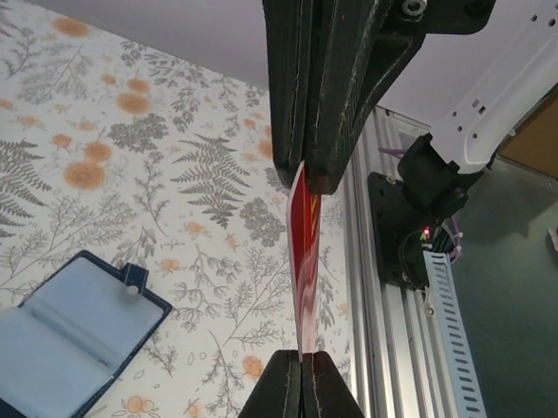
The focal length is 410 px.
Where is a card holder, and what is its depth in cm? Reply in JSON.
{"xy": [31, 367], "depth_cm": 29.5}
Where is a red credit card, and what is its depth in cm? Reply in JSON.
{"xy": [303, 201], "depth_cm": 9.0}
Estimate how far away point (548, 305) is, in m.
0.61
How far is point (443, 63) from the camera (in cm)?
73.2
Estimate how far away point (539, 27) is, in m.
0.37
